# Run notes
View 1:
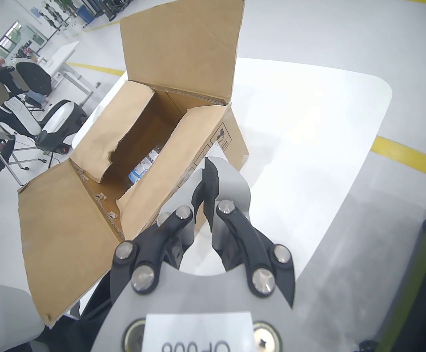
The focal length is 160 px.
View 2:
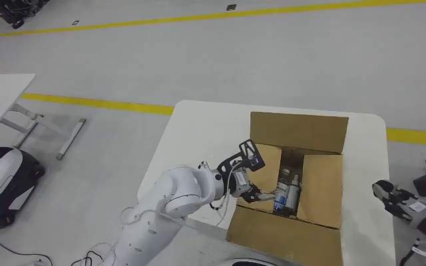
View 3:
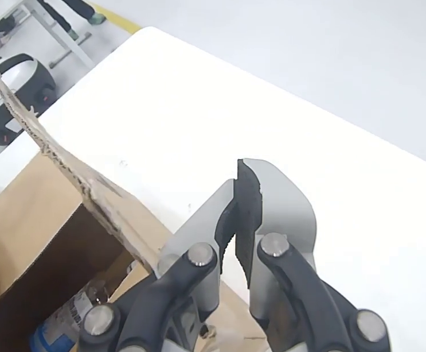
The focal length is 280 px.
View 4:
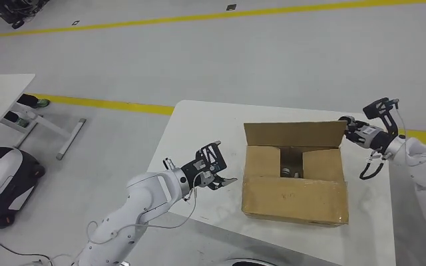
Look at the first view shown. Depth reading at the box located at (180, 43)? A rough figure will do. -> 254 millimetres
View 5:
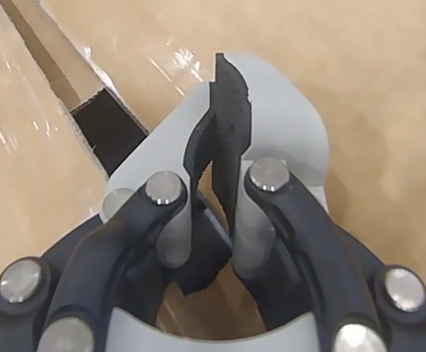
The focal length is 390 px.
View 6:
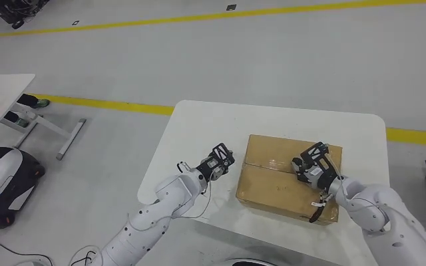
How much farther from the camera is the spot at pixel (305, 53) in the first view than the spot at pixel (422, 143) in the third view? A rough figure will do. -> 233 millimetres
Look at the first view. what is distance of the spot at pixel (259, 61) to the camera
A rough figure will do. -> 434 millimetres
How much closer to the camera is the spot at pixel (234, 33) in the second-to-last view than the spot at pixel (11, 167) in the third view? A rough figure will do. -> 546 millimetres
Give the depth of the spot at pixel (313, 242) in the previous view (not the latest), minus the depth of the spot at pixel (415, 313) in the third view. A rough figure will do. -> -147 millimetres
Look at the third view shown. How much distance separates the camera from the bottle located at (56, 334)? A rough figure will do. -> 321 millimetres
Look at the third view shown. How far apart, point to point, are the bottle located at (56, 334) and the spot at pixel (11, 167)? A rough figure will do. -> 528 millimetres
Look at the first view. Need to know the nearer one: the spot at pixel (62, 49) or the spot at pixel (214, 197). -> the spot at pixel (214, 197)
